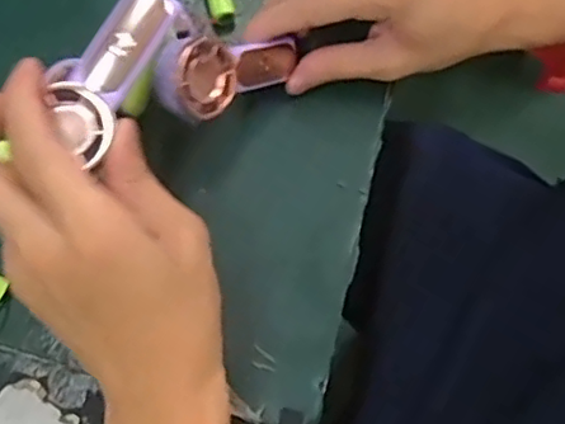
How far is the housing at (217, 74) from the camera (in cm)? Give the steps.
Endpoints: (155, 68), (295, 68)
True size ≈ 7.3 cm
Size in the image = 295 − 155 = 140 px
Focal length ≈ 730 px
Distance from the camera = focal length × true size ÷ size in the image = 730 × 7.3 ÷ 140 = 38.1 cm
